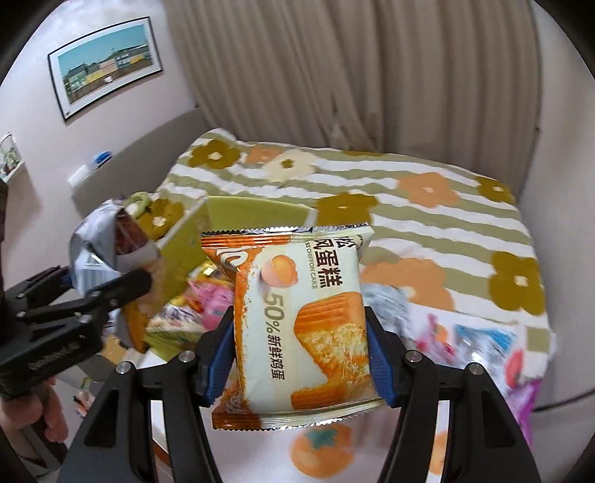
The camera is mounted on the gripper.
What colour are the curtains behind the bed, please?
Greyish beige
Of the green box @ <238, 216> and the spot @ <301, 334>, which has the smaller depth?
spot @ <301, 334>
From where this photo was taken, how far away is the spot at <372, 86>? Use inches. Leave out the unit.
33.6
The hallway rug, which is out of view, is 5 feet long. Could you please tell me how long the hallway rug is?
5 feet
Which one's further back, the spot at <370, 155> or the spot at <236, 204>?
spot at <370, 155>
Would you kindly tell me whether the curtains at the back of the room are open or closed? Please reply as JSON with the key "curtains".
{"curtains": "closed"}
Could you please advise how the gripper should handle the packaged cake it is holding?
Gently, without squeezing hard
